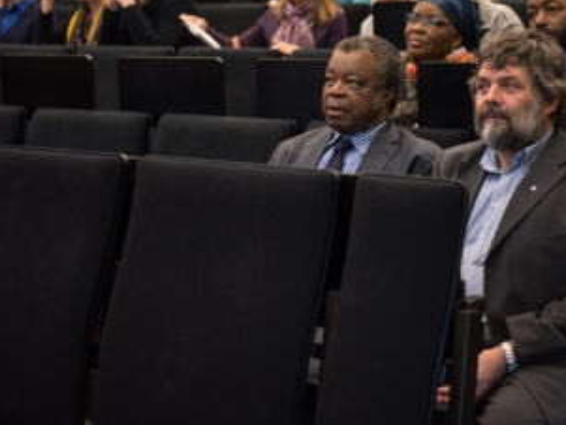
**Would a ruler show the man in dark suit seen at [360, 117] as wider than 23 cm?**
yes

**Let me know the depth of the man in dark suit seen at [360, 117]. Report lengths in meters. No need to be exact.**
Maybe 4.52 m.

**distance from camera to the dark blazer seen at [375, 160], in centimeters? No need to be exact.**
I'd say 445 cm.

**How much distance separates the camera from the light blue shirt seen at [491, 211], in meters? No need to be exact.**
I'd say 4.00 m.

